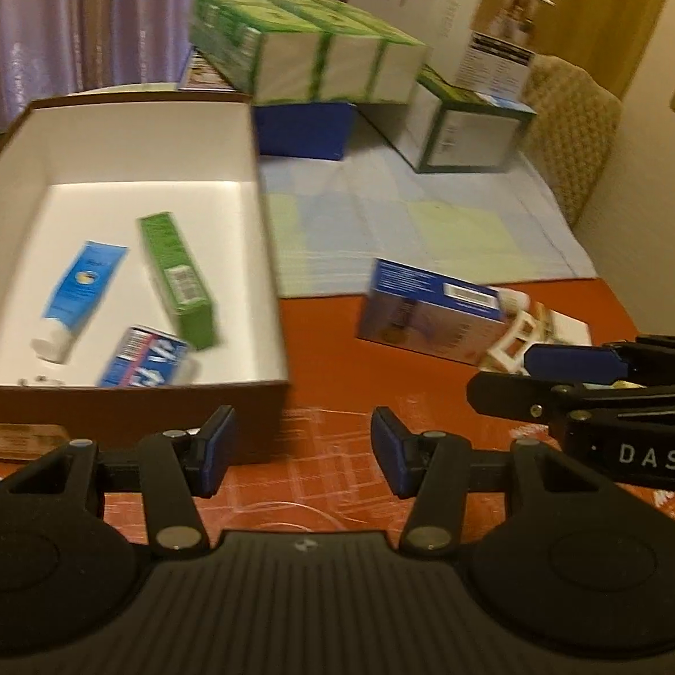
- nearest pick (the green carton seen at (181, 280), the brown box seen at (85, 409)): brown box
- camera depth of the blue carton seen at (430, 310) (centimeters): 36.2
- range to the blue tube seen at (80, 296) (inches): 13.9
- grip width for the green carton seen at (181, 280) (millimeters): 34
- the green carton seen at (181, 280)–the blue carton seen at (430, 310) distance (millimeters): 210
